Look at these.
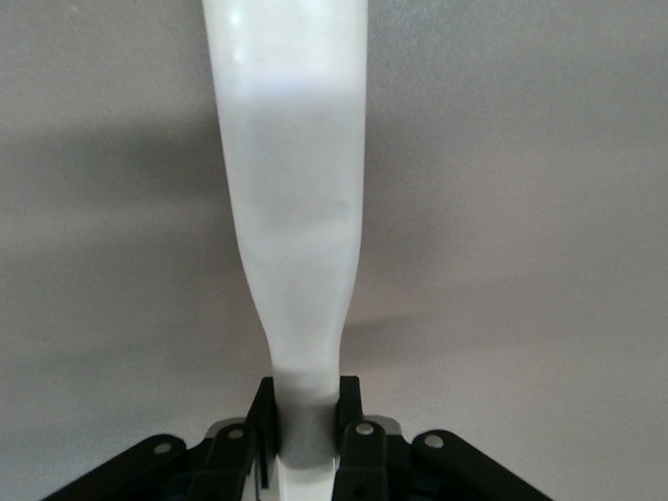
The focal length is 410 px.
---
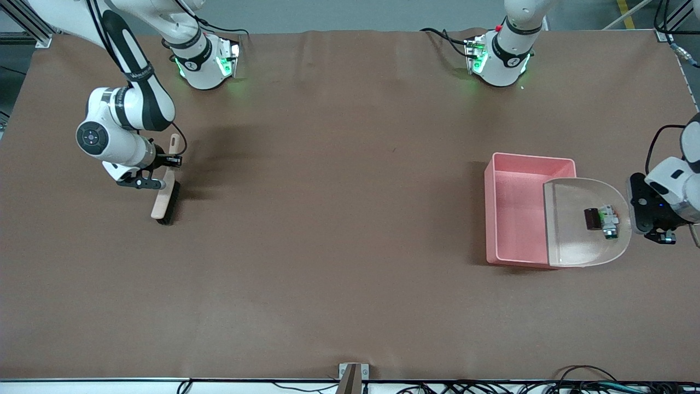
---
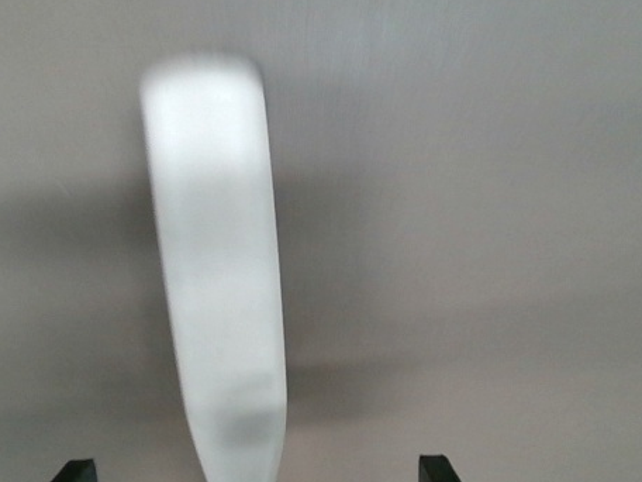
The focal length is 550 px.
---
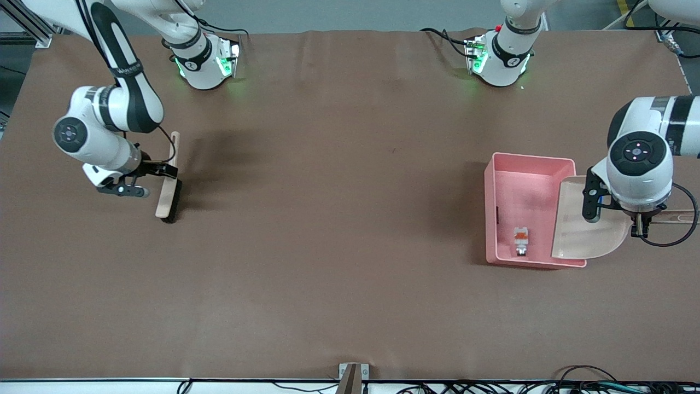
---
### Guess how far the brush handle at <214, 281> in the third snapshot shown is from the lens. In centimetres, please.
17.7

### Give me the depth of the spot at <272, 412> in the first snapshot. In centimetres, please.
13.8

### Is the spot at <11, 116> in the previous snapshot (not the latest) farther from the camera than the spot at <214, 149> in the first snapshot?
Yes

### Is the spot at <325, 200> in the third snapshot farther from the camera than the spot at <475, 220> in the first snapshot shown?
Yes

